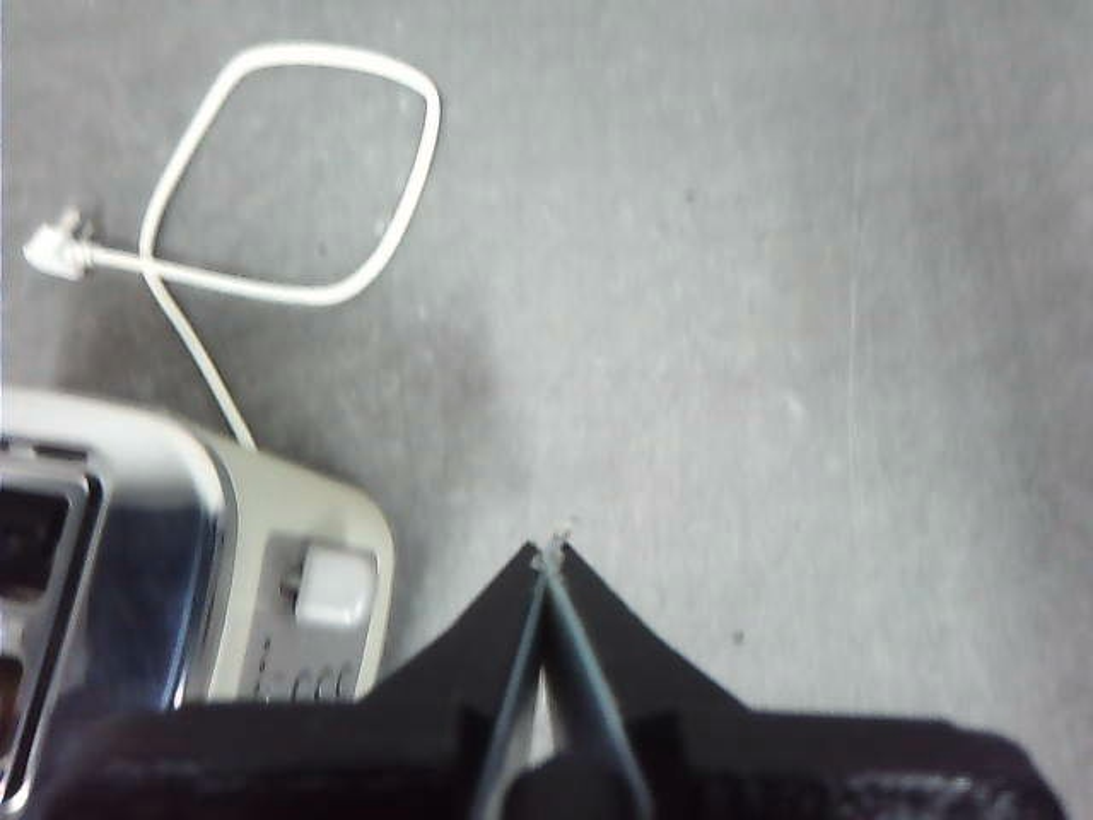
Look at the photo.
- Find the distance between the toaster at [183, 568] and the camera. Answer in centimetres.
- 25.1 centimetres.
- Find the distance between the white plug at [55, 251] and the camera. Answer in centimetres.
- 48.8 centimetres.
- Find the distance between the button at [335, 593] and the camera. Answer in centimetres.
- 29.2 centimetres.
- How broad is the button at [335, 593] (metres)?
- 0.028 metres.
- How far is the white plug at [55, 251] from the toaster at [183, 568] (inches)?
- 13.5 inches.
